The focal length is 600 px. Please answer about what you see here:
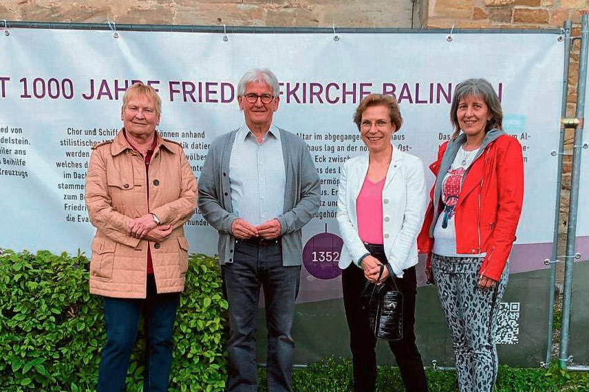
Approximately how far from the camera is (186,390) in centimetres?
380

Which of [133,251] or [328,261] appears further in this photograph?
[328,261]

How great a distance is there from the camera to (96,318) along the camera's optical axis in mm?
3700

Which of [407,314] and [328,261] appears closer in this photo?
[407,314]

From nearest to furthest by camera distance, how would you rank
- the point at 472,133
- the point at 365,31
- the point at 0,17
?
the point at 472,133 < the point at 365,31 < the point at 0,17

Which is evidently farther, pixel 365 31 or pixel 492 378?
pixel 365 31

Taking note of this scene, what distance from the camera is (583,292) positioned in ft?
13.5

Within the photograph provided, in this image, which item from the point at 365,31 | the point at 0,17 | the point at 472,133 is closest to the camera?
the point at 472,133

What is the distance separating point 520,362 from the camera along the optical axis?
13.9ft

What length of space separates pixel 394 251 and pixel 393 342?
0.54 meters

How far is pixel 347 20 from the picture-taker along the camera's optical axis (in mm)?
6809

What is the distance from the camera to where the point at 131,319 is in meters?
3.43

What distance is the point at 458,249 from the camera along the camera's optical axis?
332 cm

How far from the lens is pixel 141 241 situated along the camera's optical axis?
3.39 metres

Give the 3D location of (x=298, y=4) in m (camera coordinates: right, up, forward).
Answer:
(0.05, 2.11, 6.78)

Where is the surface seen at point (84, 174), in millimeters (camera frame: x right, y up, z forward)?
(-1444, 146, 4220)

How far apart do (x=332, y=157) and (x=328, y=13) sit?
316cm

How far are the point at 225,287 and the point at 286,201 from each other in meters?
0.70

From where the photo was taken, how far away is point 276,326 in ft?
12.1

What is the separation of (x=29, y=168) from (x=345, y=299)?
2.36m

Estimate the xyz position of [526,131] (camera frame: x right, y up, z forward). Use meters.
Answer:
(1.57, 0.44, 4.06)

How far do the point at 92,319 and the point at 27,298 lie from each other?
0.40 metres

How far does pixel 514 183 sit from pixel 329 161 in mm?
1371
